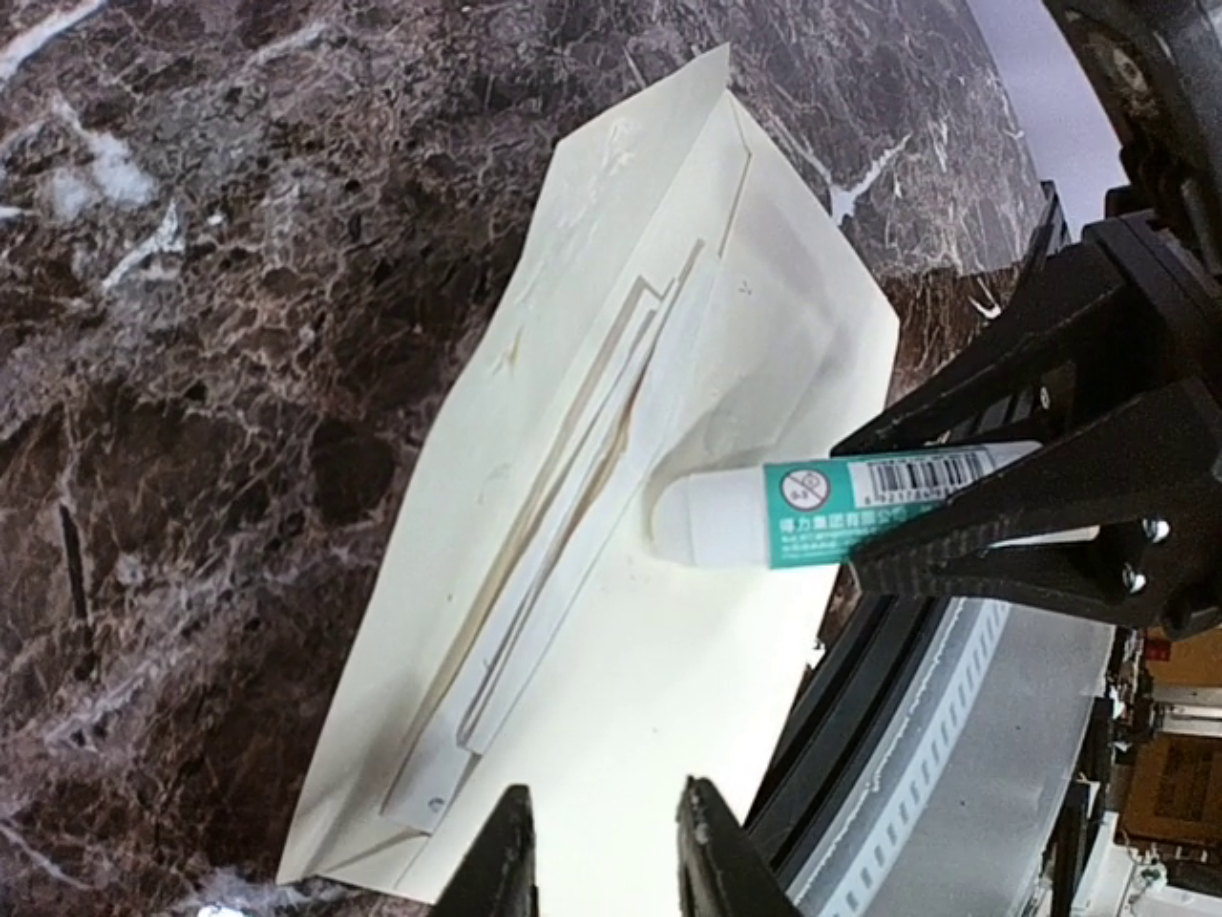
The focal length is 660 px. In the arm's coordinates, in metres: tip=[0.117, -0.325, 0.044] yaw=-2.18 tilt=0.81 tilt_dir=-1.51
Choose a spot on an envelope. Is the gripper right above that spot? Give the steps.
Envelope: at (690, 323)
Where the gripper would land: (499, 747)
Gap right in the image: about 0.053 m
Gap up in the image: about 0.090 m
Image right, in the arm's axes = (cos(yaw), sin(yaw)) = (cos(-2.18), sin(-2.18)) = (-0.572, -0.820)
Image up, in the arm's axes = (-sin(yaw), cos(yaw)) = (0.820, -0.572)
Move = gap right * image right + gap up * image up = 0.053 * (-0.572, -0.820) + 0.090 * (0.820, -0.572) = (0.043, -0.095) m
New position = tip + move = (0.117, -0.325) + (0.043, -0.095) = (0.160, -0.420) m
Length of the move = sqrt(0.043^2 + (-0.095)^2) = 0.104 m
Lined up (within 0.02 m)? 0.104 >= 0.02, so no
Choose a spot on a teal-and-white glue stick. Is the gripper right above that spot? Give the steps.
Teal-and-white glue stick: at (799, 514)
Where the gripper would land: (499, 747)
Gap right in the image: about 0.051 m
Gap up in the image: about 0.044 m
Image right, in the arm's axes = (cos(yaw), sin(yaw)) = (cos(-2.18), sin(-2.18)) = (-0.572, -0.820)
Image up, in the arm's axes = (-sin(yaw), cos(yaw)) = (0.820, -0.572)
Move = gap right * image right + gap up * image up = 0.051 * (-0.572, -0.820) + 0.044 * (0.820, -0.572) = (0.007, -0.067) m
New position = tip + move = (0.117, -0.325) + (0.007, -0.067) = (0.124, -0.392) m
Length of the move = sqrt(0.007^2 + (-0.067)^2) = 0.067 m
Lined up (within 0.02 m)? 0.067 >= 0.02, so no
